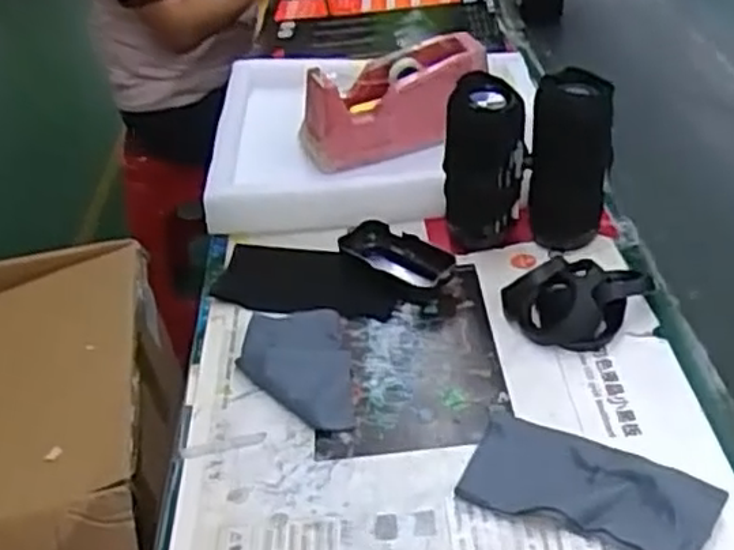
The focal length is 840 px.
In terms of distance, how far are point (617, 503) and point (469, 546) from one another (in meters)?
0.097

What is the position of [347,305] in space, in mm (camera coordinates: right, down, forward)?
(-16, 26, 723)

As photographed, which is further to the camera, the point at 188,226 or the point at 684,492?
the point at 188,226

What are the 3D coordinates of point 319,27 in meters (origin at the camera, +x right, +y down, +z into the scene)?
(-0.074, -0.386, 1.308)

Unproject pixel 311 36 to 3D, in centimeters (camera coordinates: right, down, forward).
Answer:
(-8.5, -36.5, 128.0)

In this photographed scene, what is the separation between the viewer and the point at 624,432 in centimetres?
58.4

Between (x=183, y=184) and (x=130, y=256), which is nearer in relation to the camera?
(x=130, y=256)

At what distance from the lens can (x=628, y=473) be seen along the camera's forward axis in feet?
1.767

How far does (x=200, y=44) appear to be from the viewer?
1472 mm

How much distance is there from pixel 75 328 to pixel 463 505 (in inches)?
19.64

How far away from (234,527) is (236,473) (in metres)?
0.047

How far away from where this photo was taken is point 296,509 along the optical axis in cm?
56.4

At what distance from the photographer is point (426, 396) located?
635 millimetres

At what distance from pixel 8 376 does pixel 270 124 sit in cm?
42.2

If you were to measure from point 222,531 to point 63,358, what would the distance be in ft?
1.265

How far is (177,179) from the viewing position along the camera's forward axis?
1.739 m

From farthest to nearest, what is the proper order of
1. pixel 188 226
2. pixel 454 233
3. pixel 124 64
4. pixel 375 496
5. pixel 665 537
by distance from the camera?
pixel 188 226 → pixel 124 64 → pixel 454 233 → pixel 375 496 → pixel 665 537

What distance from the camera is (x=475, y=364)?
65.3 centimetres

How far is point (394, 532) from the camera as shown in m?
0.539

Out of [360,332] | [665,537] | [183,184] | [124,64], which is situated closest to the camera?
[665,537]

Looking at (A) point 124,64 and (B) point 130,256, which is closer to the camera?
(B) point 130,256

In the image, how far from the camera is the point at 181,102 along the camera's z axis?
1575 mm

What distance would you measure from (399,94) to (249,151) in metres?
0.260
